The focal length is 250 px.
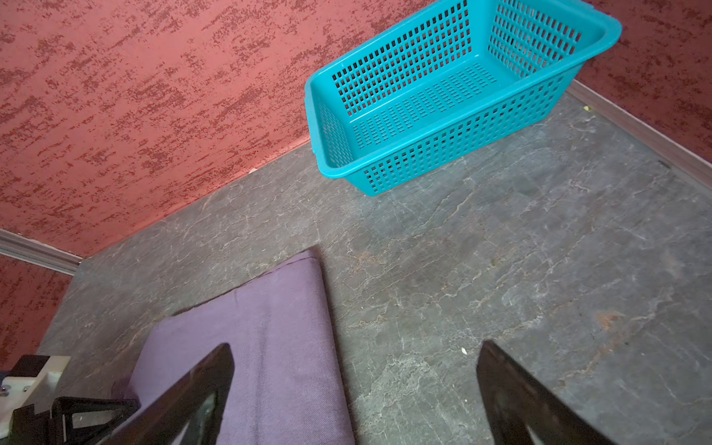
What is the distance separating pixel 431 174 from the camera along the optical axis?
0.382 metres

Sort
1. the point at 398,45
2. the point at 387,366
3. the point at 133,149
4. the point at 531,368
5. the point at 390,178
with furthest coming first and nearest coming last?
the point at 133,149, the point at 398,45, the point at 390,178, the point at 387,366, the point at 531,368

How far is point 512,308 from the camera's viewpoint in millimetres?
261

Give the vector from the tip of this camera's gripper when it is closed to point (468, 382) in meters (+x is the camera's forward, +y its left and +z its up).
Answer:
(0.150, -0.113, -0.100)

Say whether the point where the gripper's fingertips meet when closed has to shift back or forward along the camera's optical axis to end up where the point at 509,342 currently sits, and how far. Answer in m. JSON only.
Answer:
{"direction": "forward", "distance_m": 0.153}

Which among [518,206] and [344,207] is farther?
[344,207]

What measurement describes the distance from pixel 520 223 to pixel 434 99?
265 millimetres

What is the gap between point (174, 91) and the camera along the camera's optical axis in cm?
44.6

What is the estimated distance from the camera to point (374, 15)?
0.429m

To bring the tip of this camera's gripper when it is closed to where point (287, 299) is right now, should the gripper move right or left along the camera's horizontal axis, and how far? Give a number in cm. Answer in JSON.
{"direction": "left", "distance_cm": 9.5}

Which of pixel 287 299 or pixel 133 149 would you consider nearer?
pixel 287 299

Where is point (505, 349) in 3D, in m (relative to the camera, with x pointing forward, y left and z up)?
(0.246, -0.151, -0.121)

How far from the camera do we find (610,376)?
0.693ft

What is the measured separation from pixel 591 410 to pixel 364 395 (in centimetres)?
19.9

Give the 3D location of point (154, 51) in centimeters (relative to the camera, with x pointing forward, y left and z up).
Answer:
(39.7, 31.4, 24.7)

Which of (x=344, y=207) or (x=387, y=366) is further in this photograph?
(x=344, y=207)

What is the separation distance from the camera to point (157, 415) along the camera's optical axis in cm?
6.3

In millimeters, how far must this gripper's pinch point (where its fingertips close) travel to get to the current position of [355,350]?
226

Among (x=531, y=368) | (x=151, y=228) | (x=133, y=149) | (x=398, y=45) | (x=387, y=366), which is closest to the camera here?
(x=531, y=368)

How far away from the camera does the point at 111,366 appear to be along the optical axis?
0.437 metres

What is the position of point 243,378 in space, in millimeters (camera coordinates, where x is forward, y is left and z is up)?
(335, 146, -200)

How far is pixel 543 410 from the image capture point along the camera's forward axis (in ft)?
0.212

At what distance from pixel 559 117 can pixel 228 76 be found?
0.529 metres

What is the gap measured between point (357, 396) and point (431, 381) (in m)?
0.082

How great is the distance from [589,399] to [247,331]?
386 millimetres

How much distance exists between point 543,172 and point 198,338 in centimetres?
54.4

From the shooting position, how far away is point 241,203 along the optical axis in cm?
52.9
